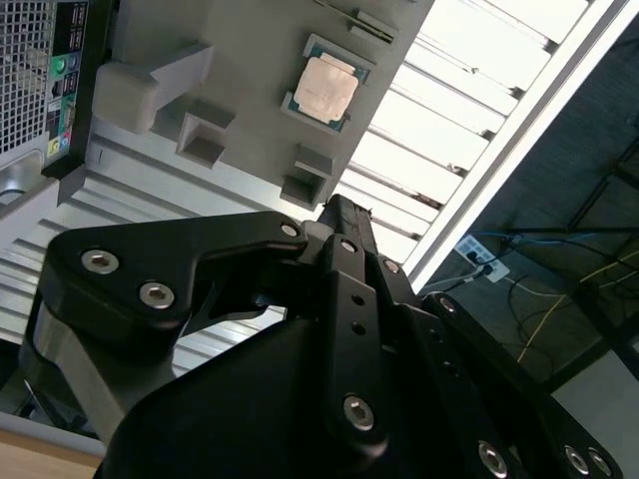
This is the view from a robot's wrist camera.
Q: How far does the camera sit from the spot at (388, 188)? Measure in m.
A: The depth is 0.380m.
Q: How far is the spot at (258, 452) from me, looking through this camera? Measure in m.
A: 0.058m or so.
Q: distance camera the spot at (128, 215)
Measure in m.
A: Depth: 0.407m.
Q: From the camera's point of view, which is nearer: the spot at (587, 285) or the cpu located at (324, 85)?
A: The cpu located at (324, 85) is closer to the camera.
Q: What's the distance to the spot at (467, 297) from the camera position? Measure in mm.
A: 1483mm from the camera.
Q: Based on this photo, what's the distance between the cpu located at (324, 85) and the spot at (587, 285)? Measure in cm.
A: Roughly 149.3cm.
